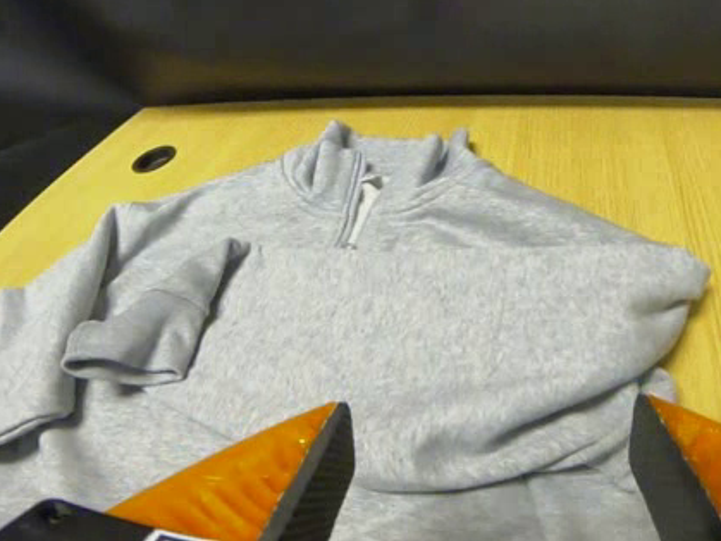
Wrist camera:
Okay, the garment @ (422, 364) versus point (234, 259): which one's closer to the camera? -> The garment @ (422, 364)
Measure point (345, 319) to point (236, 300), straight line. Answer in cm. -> 8.6 cm
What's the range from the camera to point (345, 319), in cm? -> 35.3 cm
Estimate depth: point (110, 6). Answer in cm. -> 56.6 cm
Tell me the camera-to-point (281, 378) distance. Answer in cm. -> 32.6 cm
